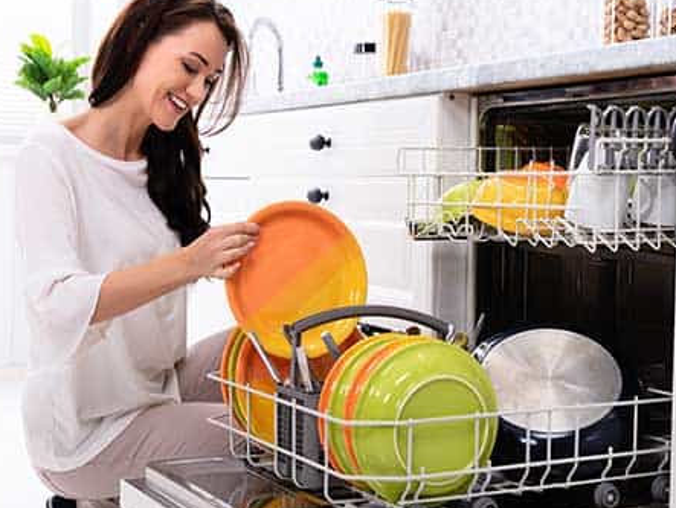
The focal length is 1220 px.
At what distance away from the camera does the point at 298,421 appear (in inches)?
54.6

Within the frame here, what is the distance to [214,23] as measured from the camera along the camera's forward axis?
2.02 meters

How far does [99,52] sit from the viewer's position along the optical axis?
2.09m

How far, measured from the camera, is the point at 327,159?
8.00 feet

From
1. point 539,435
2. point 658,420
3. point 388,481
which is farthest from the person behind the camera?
point 658,420

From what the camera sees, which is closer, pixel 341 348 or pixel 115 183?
pixel 341 348

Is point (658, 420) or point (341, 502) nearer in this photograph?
point (341, 502)

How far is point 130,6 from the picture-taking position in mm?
2027

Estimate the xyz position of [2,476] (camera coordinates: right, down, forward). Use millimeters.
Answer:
(-849, 563, 3060)

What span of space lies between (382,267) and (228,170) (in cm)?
92

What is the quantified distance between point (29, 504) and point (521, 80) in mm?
1628

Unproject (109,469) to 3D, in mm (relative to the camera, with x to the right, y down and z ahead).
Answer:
(-376, 354, 1994)

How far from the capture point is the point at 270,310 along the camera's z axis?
1.64 m

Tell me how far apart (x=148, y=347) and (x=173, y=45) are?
1.71 feet

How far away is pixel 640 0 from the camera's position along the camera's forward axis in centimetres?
223

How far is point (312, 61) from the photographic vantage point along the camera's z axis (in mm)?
3846

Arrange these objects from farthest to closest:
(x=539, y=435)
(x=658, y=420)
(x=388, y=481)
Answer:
(x=658, y=420) > (x=539, y=435) > (x=388, y=481)

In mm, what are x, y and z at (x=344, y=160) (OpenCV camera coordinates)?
(12, -180, 2365)

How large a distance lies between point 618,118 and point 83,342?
905 millimetres

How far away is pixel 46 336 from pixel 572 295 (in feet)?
2.79

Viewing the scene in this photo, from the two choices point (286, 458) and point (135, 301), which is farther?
point (135, 301)

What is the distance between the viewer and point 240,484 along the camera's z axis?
1458mm

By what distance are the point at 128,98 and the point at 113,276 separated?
0.44 m
